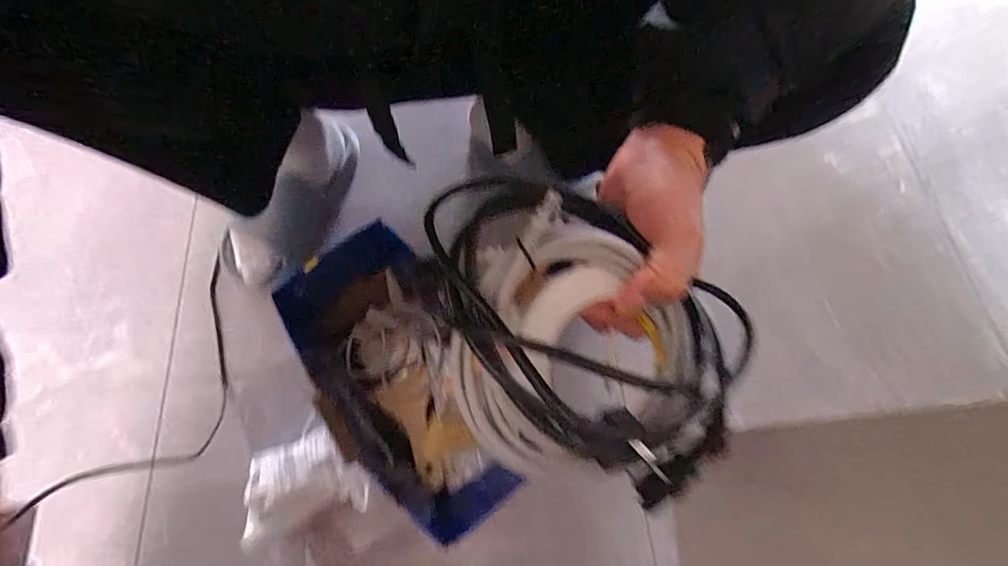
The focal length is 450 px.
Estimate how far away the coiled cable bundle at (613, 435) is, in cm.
25.1
